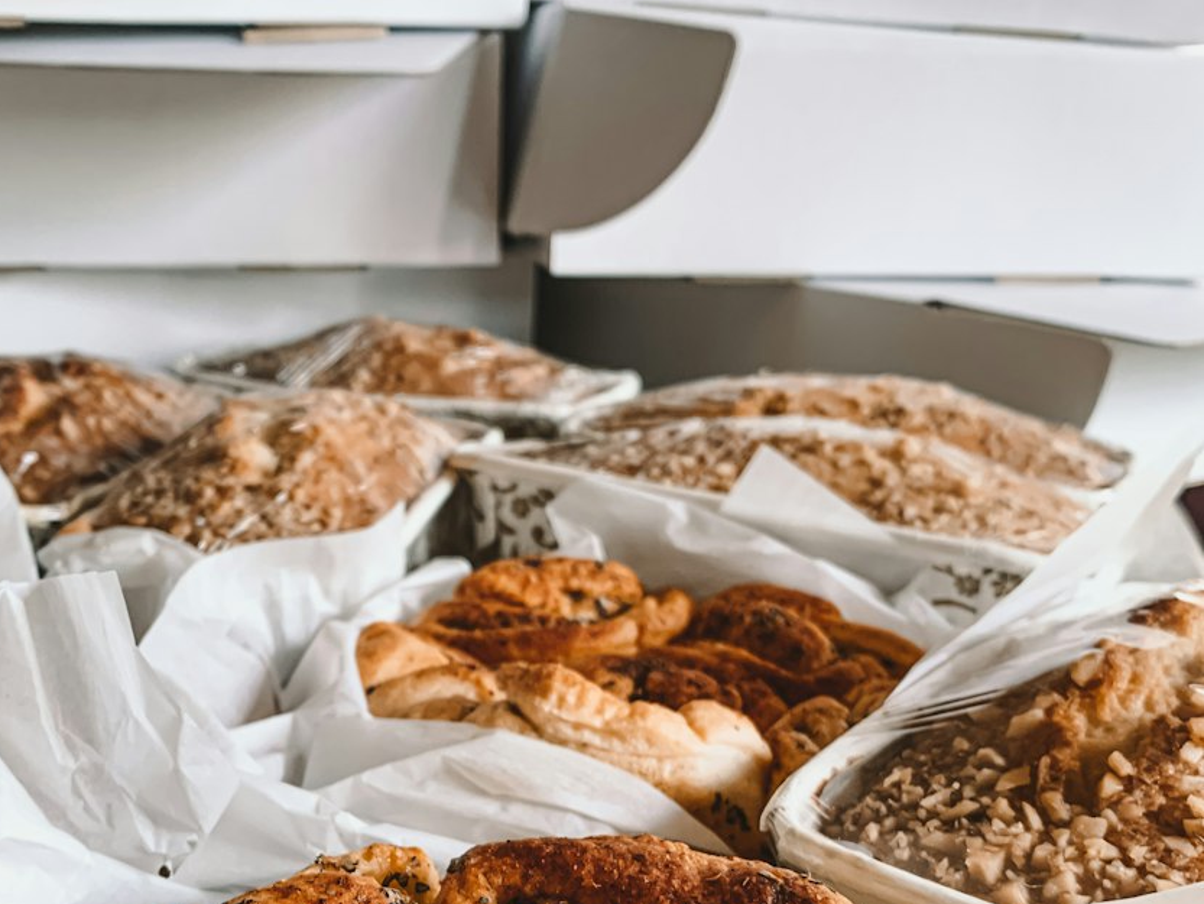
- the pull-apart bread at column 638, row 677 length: 0.19 m
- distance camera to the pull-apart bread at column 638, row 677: 0.79 m
